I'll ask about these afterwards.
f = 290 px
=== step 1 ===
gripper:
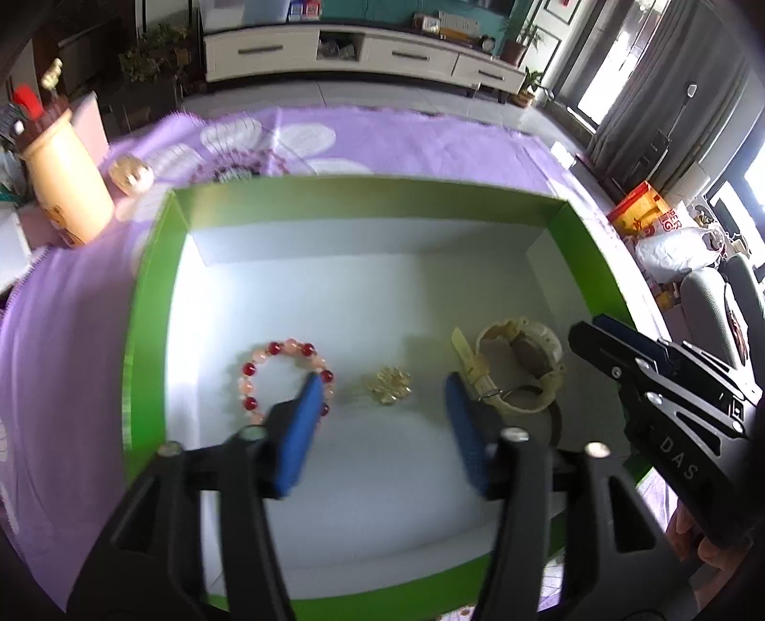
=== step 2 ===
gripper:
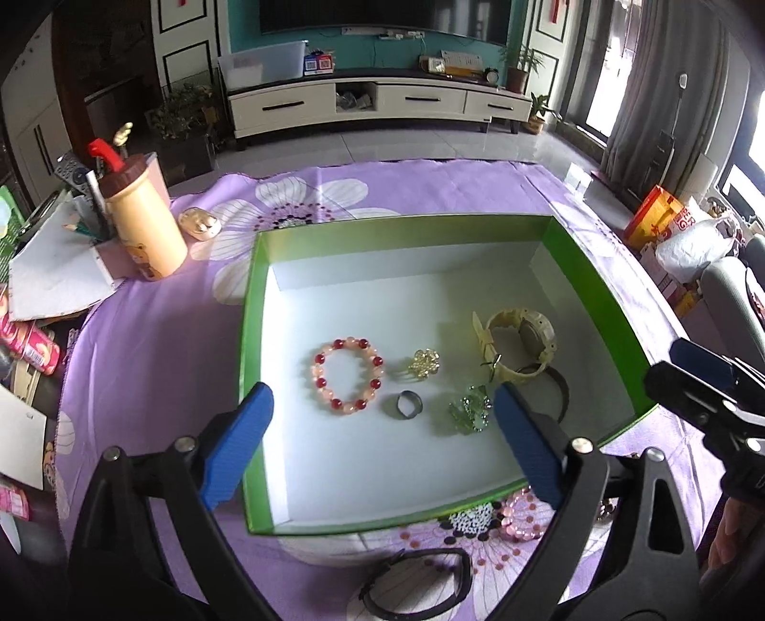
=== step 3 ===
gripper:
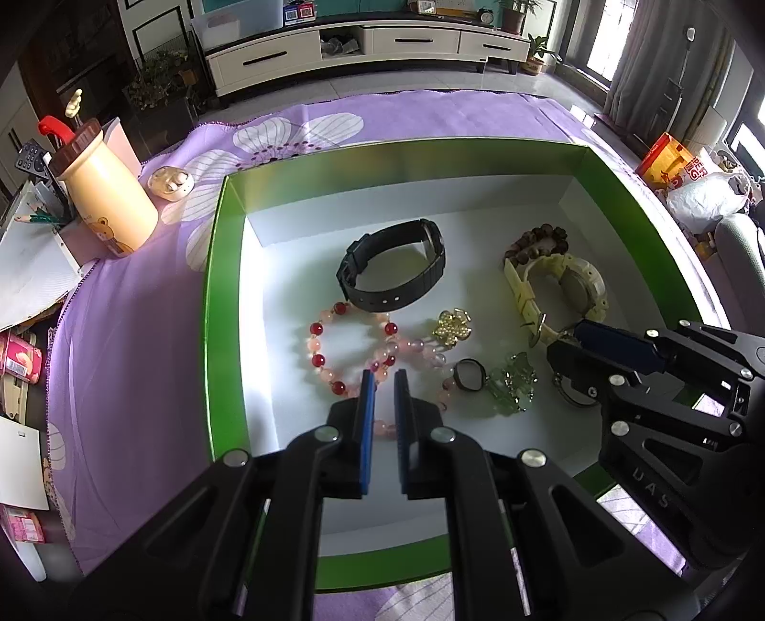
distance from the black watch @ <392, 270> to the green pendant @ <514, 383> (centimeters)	11.0
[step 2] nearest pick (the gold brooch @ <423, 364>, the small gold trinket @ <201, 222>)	gold brooch
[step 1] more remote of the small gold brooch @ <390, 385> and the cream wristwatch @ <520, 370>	cream wristwatch
